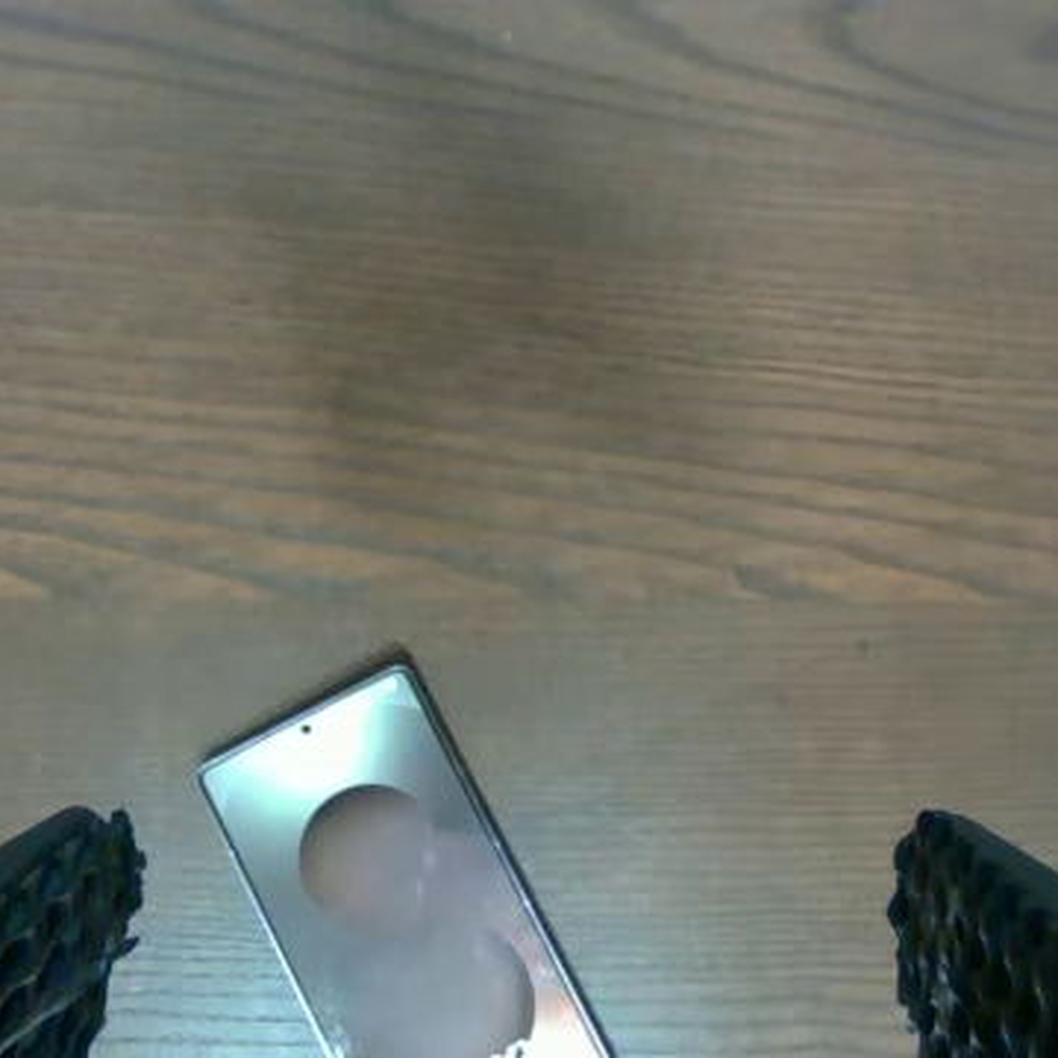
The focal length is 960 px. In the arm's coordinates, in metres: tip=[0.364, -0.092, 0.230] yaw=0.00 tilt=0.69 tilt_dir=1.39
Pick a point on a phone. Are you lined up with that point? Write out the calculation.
Phone: pixel (389, 894)
Going straight down, the gripper lands at: (410, 777)
Gap right in the image ≈ -0.005 m
Gap up in the image ≈ -0.038 m
Image right, in the arm's axes = (cos(yaw), sin(yaw)) = (cos(0.00), sin(0.00)) = (1.000, 0.000)
Image up, in the arm's axes = (-sin(yaw), cos(yaw)) = (0.000, 1.000)
Move = gap right · image right + gap up · image up = -0.005 · (1.000, 0.000) + (-0.038) · (0.000, 1.000) = (-0.005, -0.038) m
Goal = tip + move = (0.364, -0.092) + (-0.005, -0.038) = (0.359, -0.130) m
Distance to move = √((-0.005)² + (-0.038)²) = 0.038 m
Lined up (within 0.02 m)? 0.038 ≥ 0.02, so no
